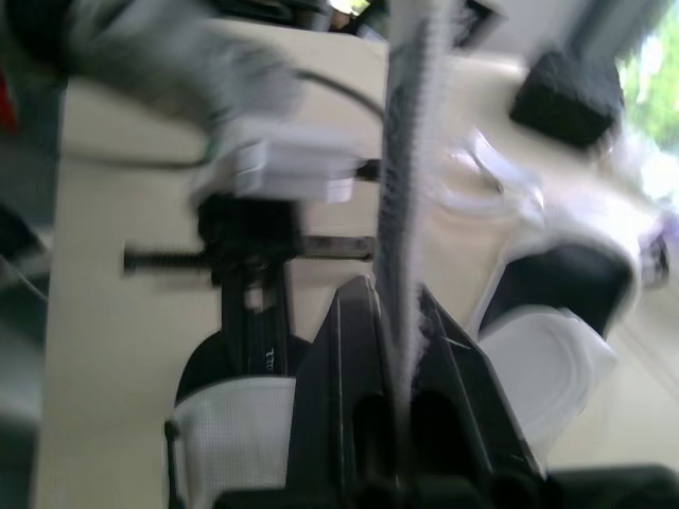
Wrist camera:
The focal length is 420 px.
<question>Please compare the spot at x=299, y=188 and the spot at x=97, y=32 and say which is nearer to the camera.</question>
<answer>The spot at x=299, y=188 is closer.</answer>
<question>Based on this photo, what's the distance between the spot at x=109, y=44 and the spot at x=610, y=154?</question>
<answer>About 20.8 in apart.</answer>
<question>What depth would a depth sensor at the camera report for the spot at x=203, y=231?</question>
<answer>Approximately 6.6 in.</answer>
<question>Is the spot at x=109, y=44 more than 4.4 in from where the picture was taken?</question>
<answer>Yes.</answer>
